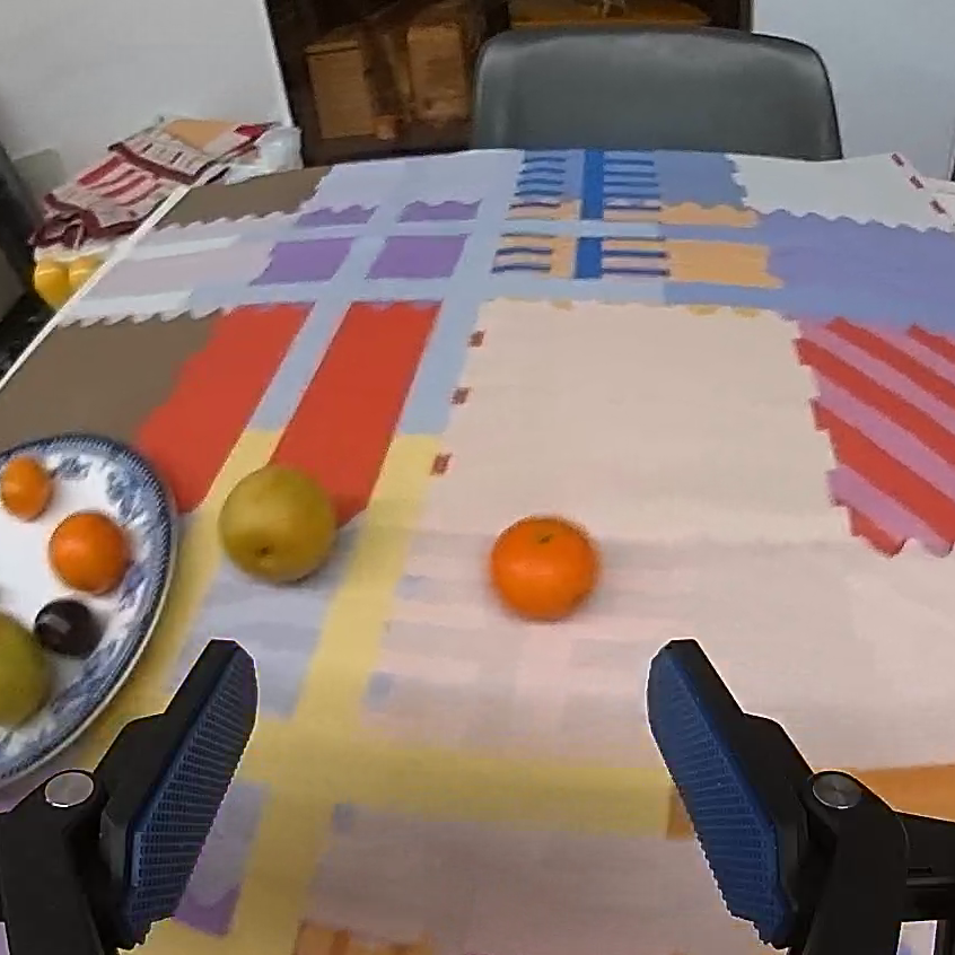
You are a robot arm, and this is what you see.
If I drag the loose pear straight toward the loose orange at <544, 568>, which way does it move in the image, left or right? right
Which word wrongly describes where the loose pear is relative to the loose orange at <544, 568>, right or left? right
